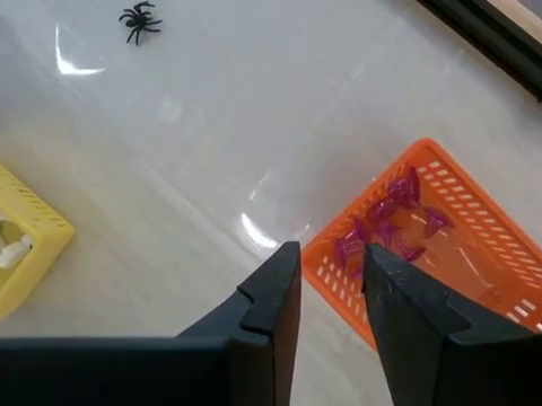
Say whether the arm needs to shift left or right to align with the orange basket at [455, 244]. Right.
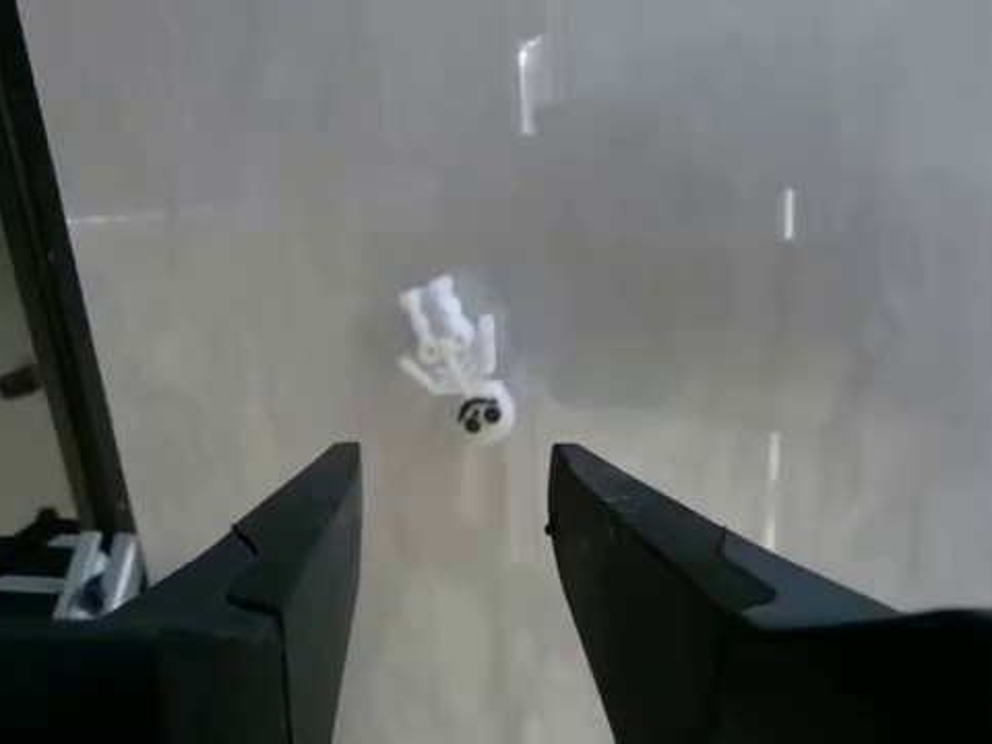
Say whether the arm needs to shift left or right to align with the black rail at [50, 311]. Left.
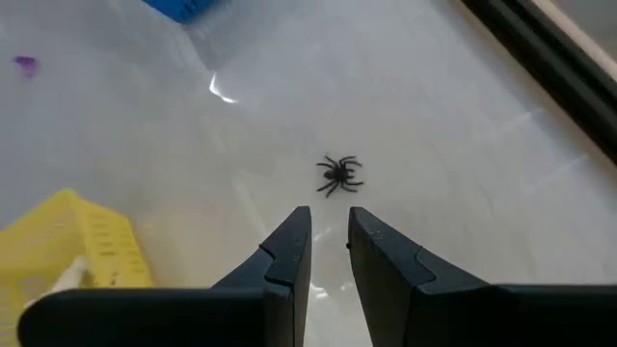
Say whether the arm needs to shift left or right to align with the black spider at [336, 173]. Right.
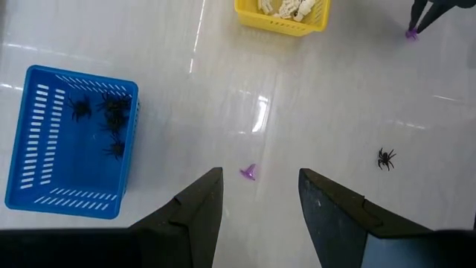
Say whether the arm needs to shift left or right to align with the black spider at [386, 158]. Right.
